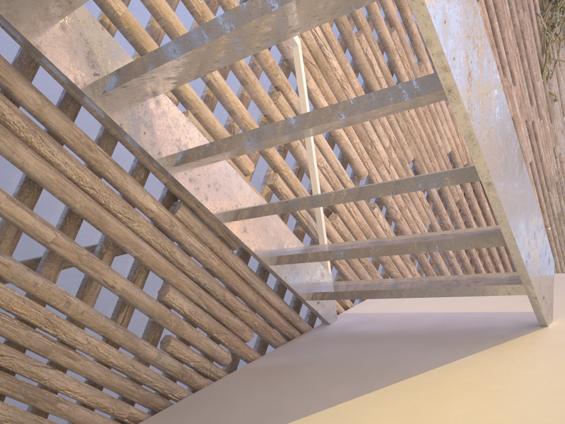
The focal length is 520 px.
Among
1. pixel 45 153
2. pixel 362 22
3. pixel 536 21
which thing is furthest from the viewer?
pixel 536 21

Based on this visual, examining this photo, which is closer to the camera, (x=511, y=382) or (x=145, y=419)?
(x=511, y=382)

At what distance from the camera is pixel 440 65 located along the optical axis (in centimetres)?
67

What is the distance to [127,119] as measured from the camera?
95cm

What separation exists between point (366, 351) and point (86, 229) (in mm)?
2029

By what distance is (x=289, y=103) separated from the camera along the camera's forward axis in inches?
54.6

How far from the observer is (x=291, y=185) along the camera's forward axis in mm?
1349

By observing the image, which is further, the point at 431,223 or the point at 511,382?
the point at 431,223

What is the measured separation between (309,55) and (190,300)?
27.0 inches

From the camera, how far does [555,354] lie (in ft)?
2.86

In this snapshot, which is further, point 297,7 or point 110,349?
point 110,349

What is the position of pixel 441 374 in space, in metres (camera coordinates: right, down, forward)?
(0.28, 0.27, 0.87)

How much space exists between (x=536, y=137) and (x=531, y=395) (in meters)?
2.69

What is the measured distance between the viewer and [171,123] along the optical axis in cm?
103

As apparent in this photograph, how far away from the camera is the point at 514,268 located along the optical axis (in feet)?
9.36

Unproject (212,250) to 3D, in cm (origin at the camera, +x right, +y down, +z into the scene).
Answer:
(-14, 8, 112)

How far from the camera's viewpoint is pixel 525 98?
292 cm

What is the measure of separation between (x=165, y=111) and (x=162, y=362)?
0.43 m

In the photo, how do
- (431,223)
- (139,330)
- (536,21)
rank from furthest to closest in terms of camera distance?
(536,21)
(139,330)
(431,223)

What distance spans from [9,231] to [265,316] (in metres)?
0.57

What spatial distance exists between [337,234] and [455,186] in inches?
34.9

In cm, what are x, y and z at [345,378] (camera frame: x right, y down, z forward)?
(12, 29, 92)

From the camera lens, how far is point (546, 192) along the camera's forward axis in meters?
3.31
